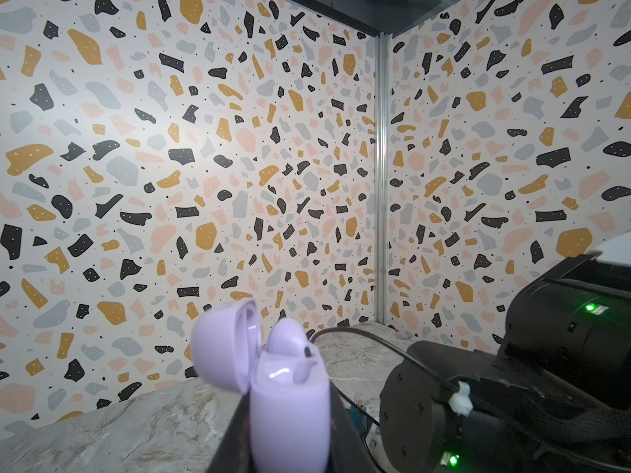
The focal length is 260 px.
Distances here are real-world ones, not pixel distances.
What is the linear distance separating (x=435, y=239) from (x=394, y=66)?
0.564 m

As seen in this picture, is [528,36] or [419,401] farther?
[528,36]

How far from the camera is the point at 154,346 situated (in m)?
0.580

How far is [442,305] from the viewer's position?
86.8cm

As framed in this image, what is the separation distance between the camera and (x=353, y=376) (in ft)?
2.097

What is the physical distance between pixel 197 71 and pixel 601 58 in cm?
85.0

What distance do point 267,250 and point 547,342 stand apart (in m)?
0.645

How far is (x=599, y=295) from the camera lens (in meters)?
0.172

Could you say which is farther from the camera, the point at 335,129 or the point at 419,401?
the point at 335,129

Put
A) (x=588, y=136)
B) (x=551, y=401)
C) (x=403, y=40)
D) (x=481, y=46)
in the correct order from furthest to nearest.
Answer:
(x=403, y=40) → (x=481, y=46) → (x=588, y=136) → (x=551, y=401)

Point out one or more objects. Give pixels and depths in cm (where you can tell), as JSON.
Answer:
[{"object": "purple case", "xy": [290, 413], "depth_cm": 5.8}, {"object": "seated purple earbud", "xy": [285, 338]}]

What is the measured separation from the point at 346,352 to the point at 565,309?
639 mm

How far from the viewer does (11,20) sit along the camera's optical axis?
1.370 feet

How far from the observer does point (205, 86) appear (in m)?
0.625

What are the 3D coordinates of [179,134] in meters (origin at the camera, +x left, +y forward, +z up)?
(0.318, 0.594, 0.220)

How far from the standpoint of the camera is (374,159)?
3.256 feet

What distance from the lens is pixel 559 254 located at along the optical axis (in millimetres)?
671

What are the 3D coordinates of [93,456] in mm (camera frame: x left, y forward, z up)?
(372, 389, -343)
